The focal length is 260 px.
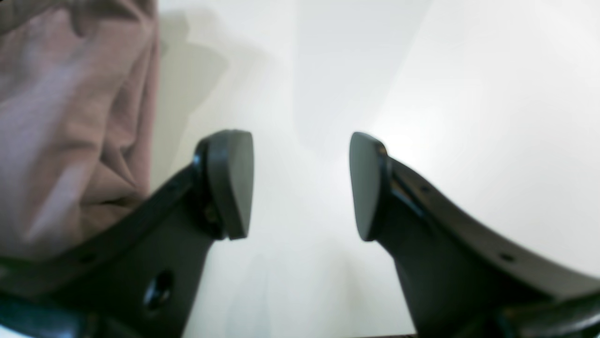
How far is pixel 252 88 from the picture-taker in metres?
0.201

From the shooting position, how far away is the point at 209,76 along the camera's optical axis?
0.194 metres

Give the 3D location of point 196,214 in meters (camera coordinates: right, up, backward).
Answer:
(-0.034, -0.015, -0.083)

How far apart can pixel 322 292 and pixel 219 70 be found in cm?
18.6

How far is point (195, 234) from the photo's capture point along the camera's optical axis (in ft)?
0.271

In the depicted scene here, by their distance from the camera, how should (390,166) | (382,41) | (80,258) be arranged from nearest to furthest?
(80,258)
(390,166)
(382,41)

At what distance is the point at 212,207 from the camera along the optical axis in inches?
3.40

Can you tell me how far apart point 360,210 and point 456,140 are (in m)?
0.191

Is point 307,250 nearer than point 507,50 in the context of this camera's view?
Yes

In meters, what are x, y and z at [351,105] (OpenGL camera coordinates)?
(0.043, 0.054, -0.220)

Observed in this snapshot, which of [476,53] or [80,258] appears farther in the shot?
[476,53]

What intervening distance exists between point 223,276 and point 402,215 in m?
0.145

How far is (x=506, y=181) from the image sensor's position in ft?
0.810

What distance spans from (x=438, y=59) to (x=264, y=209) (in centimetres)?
22.2

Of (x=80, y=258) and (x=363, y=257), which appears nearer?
(x=80, y=258)

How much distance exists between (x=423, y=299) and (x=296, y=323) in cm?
14.0

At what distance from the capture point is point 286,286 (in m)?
0.187

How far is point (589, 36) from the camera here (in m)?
0.318

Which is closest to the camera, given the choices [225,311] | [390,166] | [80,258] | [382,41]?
[80,258]

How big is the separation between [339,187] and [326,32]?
5.43 inches

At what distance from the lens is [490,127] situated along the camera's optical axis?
25.3 centimetres

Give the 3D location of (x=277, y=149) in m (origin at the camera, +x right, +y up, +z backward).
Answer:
(-0.018, 0.015, -0.199)

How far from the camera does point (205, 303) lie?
0.173 m
